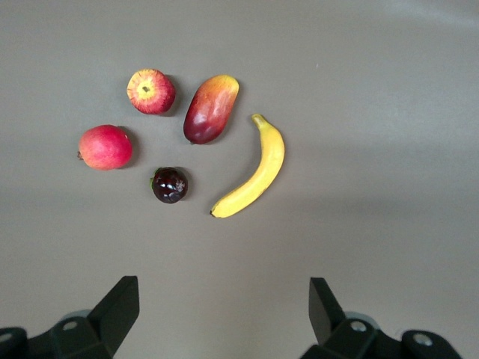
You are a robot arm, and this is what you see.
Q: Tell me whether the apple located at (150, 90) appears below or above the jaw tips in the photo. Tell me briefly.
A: In the photo, the apple located at (150, 90) is above the jaw tips.
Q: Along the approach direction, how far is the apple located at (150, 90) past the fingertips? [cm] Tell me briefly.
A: 28.9 cm.
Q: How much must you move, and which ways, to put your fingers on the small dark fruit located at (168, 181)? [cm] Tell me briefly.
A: Go 10.9 cm left, 3.7 cm up and 31.3 cm forward.
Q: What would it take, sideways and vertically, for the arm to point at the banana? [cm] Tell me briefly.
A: Jog 1.5 cm right and 1.3 cm up.
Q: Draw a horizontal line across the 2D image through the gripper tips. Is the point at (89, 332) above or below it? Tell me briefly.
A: The point at (89, 332) appears below the gripper tips in the 2D image.
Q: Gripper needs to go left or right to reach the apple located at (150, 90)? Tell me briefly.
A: Left!
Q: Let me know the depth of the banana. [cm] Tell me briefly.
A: About 48.8 cm.
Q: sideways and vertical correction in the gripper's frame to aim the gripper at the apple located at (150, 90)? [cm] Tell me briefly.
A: You'd move 12.8 cm left and 17.8 cm up.
